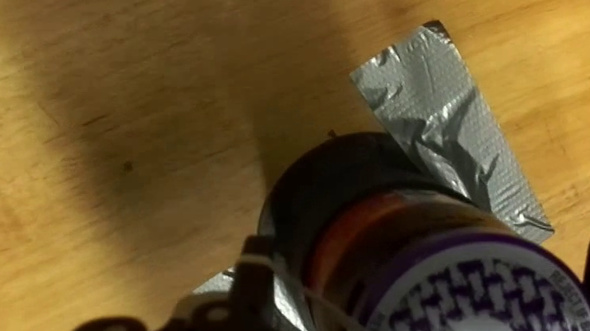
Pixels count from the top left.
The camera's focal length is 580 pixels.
(1) camera to pixel (482, 250) distance pls
Solution: 16.2 centimeters
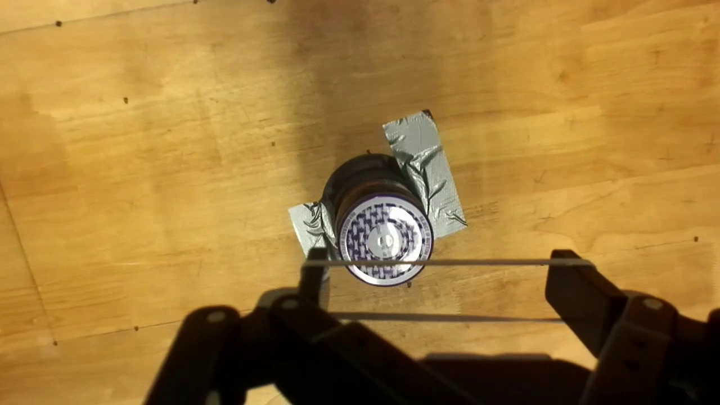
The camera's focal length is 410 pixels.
(2) camera to pixel (73, 94) distance pls
Solution: 39.1 centimeters
